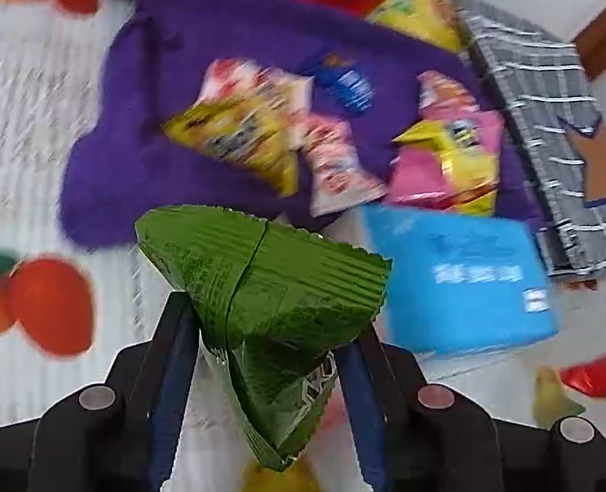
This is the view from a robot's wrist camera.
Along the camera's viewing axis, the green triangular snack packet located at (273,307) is 4.0 in out.
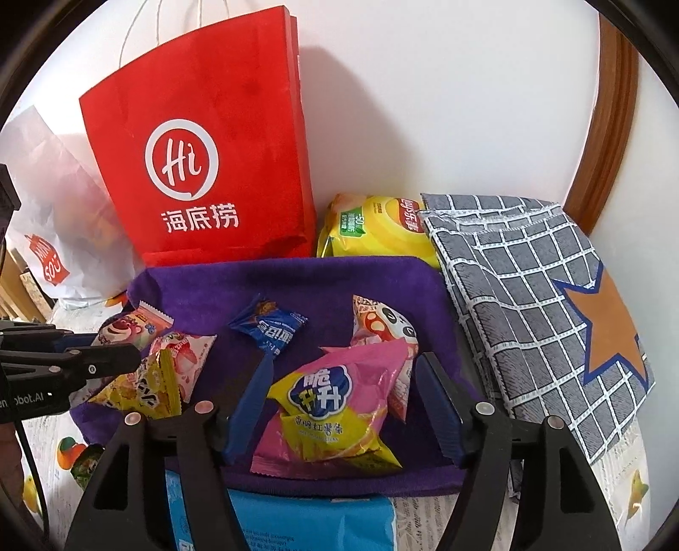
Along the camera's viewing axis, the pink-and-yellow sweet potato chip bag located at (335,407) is 5.1 in out.
